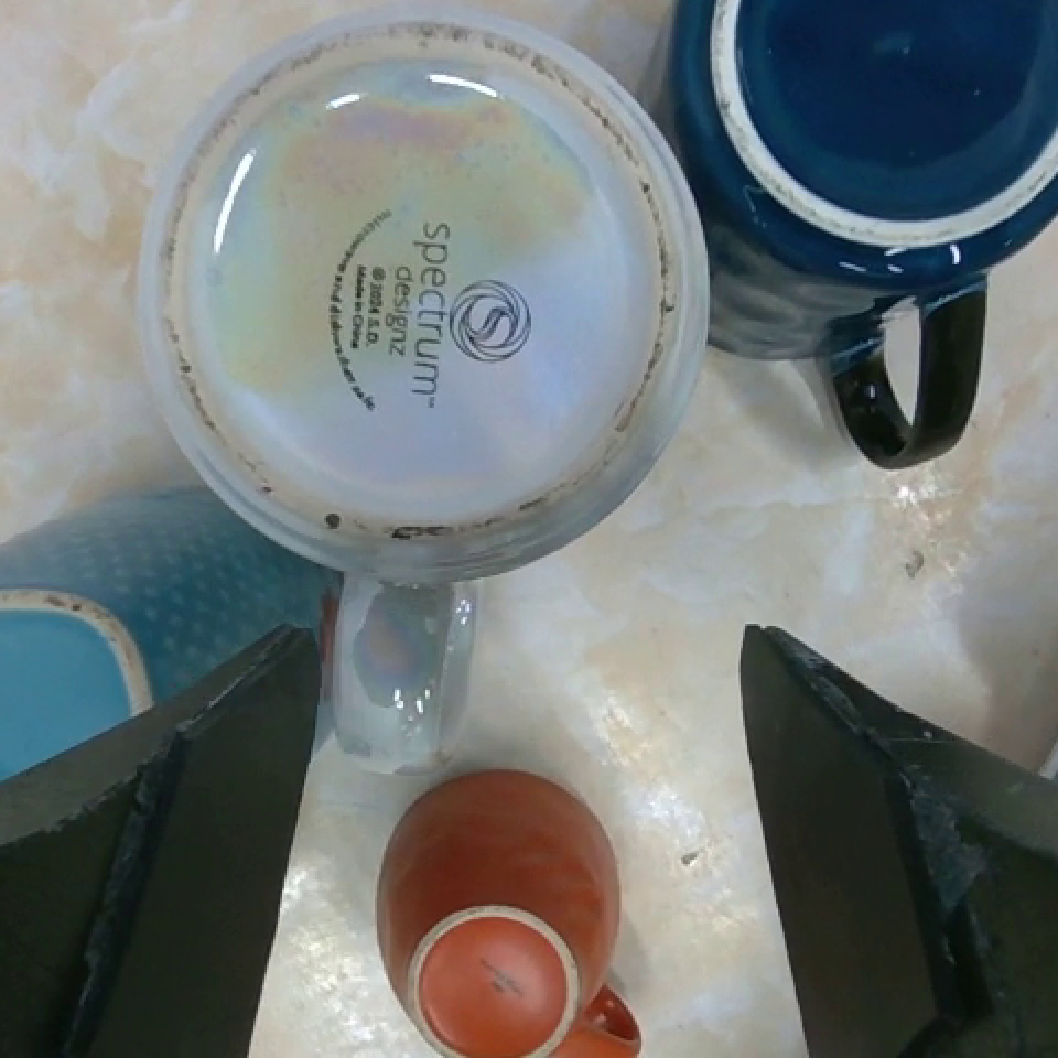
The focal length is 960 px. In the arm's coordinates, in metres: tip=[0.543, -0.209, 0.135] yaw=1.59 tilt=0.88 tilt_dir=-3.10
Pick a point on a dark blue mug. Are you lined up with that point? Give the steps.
Dark blue mug: at (884, 126)
Spot straight below the gripper: (535, 606)
Error right in the image ≈ 0.063 m
Error up in the image ≈ 0.092 m
Image right, in the arm's axes = (cos(yaw), sin(yaw)) = (cos(1.59), sin(1.59)) = (-0.019, 1.000)
Image up, in the arm's axes = (-sin(yaw), cos(yaw)) = (-1.000, -0.019)
Move = error right × image right + error up × image up = 0.063 × (-0.019, 1.000) + 0.092 × (-1.000, -0.019) = (-0.093, 0.061) m
Goal = tip + move = (0.543, -0.209) + (-0.093, 0.061) = (0.450, -0.148) m
Length of the move = √((-0.093)² + 0.061²) = 0.111 m
Lined up (within 0.02 m)? 0.111 ≥ 0.02, so no
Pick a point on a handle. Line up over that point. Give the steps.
Handle: at (871, 417)
Spot straight below the gripper: (535, 606)
Error right in the image ≈ 0.084 m
Error up in the image ≈ 0.049 m
Image right, in the arm's axes = (cos(yaw), sin(yaw)) = (cos(1.59), sin(1.59)) = (-0.019, 1.000)
Image up, in the arm's axes = (-sin(yaw), cos(yaw)) = (-1.000, -0.019)
Move = error right × image right + error up × image up = 0.084 × (-0.019, 1.000) + 0.049 × (-1.000, -0.019) = (-0.051, 0.083) m
Goal = tip + move = (0.543, -0.209) + (-0.051, 0.083) = (0.492, -0.126) m
Length of the move = √((-0.051)² + 0.083²) = 0.097 m
Lined up already (within 0.02 m)? 0.097 ≥ 0.02, so no
